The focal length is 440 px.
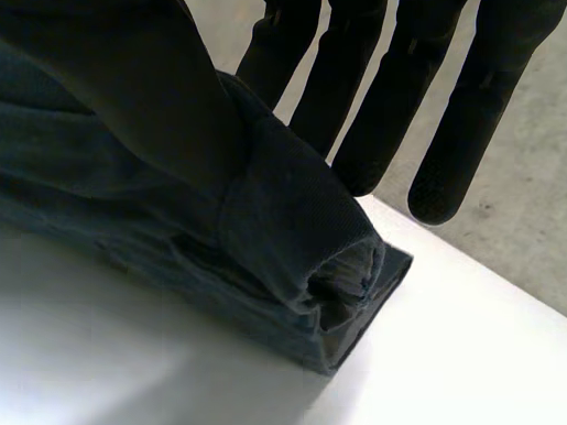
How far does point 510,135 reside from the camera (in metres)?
0.612

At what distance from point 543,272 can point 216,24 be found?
0.697 metres

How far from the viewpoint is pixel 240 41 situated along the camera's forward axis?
0.793 meters

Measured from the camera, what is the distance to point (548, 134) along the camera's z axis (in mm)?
590

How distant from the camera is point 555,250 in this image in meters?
0.610

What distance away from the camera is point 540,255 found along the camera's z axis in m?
0.620

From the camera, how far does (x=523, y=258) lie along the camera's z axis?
2.063ft

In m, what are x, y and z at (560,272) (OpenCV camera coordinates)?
(0.404, 0.087, 0.613)

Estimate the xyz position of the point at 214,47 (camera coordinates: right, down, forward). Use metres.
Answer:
(-0.131, -0.312, 0.822)

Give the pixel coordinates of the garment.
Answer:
(292, 246)

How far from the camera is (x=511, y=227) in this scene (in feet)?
2.061

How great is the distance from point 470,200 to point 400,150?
13.4 centimetres

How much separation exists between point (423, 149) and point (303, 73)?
242mm

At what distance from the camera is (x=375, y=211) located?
0.624m
